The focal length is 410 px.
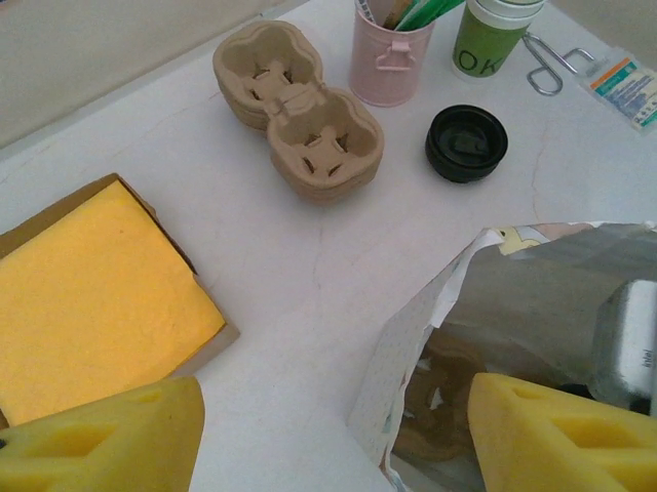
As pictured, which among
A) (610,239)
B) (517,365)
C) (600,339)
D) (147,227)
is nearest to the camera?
(600,339)

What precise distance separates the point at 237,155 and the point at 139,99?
15.7 cm

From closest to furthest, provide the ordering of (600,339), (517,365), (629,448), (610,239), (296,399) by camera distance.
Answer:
(629,448) → (600,339) → (610,239) → (517,365) → (296,399)

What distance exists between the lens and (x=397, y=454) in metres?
0.34

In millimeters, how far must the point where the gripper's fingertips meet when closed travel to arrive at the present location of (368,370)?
319

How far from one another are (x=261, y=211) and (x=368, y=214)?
12.3 cm

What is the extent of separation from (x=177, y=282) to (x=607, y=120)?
572 millimetres

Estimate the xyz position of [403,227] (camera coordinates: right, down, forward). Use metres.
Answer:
(0.085, -0.021, 0.462)

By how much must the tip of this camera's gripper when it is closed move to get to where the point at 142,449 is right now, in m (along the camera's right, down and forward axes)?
(-0.033, -0.001, -0.027)

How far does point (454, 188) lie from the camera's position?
48.3 centimetres

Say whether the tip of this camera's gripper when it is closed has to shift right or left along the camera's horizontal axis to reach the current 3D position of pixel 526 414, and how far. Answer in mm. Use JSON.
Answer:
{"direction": "right", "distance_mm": 33}

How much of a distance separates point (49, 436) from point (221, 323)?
12.84 inches

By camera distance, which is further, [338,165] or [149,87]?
[149,87]

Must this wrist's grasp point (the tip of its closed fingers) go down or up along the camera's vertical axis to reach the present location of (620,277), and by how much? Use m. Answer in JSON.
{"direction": "up", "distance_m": 0.019}

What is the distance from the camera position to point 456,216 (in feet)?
1.54

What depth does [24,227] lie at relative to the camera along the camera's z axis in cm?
39.3

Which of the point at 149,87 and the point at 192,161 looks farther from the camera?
the point at 149,87

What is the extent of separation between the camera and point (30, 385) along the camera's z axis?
36.7 centimetres

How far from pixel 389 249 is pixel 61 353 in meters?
0.34

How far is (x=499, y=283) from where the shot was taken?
0.24 m

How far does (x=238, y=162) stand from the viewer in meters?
0.49

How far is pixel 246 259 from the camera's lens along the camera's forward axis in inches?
17.40

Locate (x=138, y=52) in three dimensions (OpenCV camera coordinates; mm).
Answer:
(-253, -256, 530)

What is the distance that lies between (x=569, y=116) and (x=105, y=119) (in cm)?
60.1

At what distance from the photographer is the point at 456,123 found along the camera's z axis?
19.13 inches

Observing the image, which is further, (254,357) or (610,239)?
(254,357)

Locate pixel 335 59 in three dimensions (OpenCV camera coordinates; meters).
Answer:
(0.008, -0.255, 0.553)
